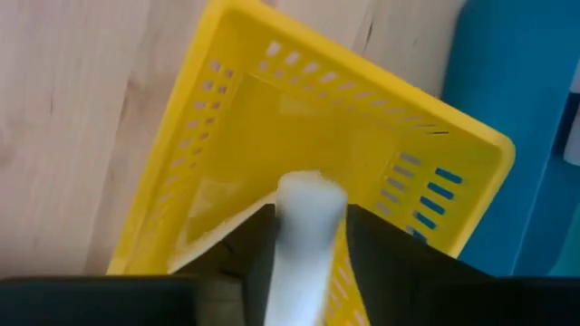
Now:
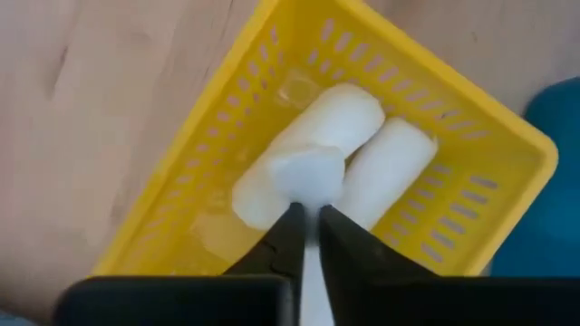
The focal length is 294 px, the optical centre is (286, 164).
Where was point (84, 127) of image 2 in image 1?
out of view
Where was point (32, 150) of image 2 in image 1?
out of view
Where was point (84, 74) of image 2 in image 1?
out of view
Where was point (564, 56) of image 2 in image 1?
out of view
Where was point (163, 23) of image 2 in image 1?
out of view
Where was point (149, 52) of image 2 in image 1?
out of view
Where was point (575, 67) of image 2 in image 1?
out of view
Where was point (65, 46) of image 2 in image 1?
out of view
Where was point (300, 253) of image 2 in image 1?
on the gripper
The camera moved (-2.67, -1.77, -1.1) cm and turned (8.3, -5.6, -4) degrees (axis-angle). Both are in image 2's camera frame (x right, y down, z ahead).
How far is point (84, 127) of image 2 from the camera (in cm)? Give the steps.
Match in image 1: out of view, so can't triangulate
Depth ≈ 15.2 cm
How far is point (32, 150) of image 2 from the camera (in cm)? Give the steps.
Match in image 1: out of view, so can't triangulate
Depth ≈ 15.3 cm
